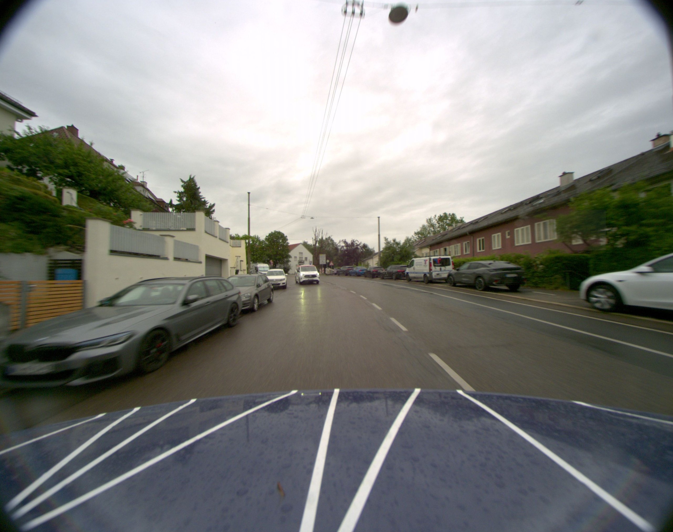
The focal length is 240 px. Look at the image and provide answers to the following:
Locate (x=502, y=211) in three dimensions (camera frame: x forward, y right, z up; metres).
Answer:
(24.92, 17.37, 5.63)

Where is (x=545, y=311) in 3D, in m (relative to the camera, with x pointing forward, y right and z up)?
(7.39, 6.51, -1.40)

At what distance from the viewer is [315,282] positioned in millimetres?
26317

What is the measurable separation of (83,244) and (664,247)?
60.6ft

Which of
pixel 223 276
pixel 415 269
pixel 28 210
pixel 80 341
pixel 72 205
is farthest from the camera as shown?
pixel 415 269

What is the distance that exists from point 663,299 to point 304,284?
21.9 m

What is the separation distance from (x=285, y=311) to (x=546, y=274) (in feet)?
42.0

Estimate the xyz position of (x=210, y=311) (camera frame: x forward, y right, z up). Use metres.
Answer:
(5.68, -3.00, -1.07)

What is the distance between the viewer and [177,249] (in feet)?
35.4

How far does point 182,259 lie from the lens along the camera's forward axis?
36.7 ft

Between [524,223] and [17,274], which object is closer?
[17,274]

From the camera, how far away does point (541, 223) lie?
59.0 ft

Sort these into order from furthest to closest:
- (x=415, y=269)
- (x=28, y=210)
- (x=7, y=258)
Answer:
1. (x=415, y=269)
2. (x=28, y=210)
3. (x=7, y=258)

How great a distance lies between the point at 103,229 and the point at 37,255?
65.9 inches

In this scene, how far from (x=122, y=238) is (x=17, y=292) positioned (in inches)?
117

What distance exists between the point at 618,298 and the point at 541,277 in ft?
23.3

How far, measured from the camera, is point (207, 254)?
44.6ft

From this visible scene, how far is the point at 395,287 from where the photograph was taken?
53.0 ft

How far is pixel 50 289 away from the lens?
19.6 ft

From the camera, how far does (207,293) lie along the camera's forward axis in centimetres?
596

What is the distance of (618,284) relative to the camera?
5954 mm

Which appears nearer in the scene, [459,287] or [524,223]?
[459,287]

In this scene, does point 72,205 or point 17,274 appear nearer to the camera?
point 17,274
